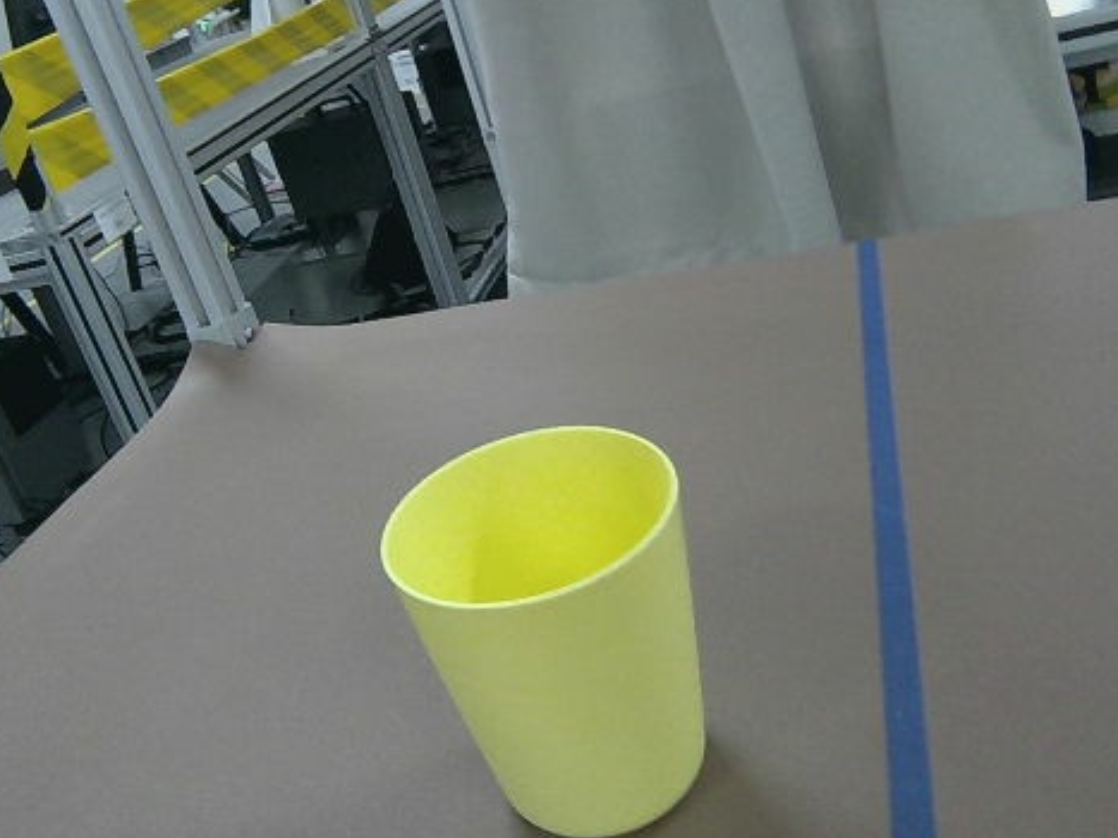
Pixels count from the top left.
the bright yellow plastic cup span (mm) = 105
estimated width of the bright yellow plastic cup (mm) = 65
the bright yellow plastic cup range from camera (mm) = 327
